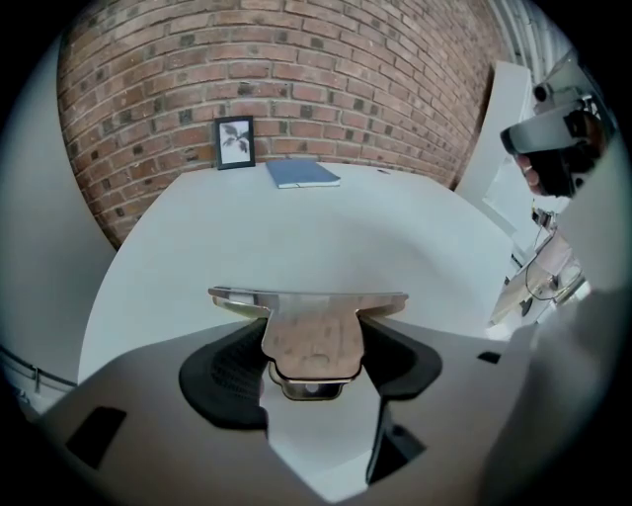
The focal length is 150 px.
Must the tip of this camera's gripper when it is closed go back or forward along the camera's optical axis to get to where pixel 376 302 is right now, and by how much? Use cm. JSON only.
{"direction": "back", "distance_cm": 1.8}

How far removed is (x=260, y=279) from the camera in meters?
0.138

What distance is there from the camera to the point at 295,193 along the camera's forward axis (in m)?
0.278

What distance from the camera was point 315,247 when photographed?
17.8 centimetres

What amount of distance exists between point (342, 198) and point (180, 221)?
290 mm

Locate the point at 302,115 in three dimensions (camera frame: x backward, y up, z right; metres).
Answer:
(-0.376, 0.429, -0.039)

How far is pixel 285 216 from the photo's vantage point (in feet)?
0.709

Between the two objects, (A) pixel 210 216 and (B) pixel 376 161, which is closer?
(A) pixel 210 216

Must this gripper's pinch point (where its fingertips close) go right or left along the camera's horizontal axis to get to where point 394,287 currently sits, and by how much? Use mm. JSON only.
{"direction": "right", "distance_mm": 78}

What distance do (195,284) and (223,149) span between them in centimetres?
41.1

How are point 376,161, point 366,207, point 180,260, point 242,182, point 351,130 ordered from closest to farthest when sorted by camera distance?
point 180,260, point 366,207, point 242,182, point 351,130, point 376,161

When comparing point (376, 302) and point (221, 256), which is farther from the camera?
point (221, 256)

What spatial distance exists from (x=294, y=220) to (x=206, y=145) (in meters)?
0.416

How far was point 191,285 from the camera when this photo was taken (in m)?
0.121

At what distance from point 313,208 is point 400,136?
2.202 feet

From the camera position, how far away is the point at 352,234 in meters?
0.203

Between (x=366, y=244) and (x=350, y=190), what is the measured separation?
0.606 feet

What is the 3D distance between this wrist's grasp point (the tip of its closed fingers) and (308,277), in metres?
0.047

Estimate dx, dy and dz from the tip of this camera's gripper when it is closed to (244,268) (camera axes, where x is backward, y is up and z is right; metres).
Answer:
(-0.035, 0.035, -0.081)

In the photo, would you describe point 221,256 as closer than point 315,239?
Yes

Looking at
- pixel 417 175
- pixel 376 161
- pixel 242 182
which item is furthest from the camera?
pixel 417 175

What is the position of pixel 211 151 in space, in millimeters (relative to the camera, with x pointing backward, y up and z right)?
(-350, 299, -313)

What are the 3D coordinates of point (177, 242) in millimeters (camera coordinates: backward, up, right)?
(-155, 10, -181)

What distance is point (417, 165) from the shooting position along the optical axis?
0.693 meters

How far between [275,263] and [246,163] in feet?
1.272

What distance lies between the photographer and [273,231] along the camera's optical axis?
189 mm

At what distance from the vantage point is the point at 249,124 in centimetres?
33.2
